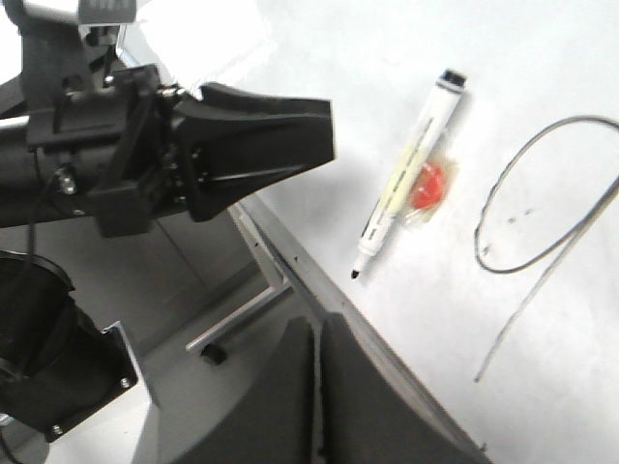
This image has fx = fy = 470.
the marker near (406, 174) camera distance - 28 cm
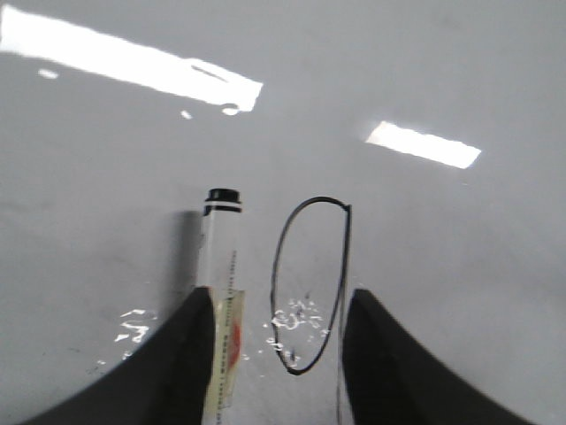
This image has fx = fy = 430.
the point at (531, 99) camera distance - 39 cm
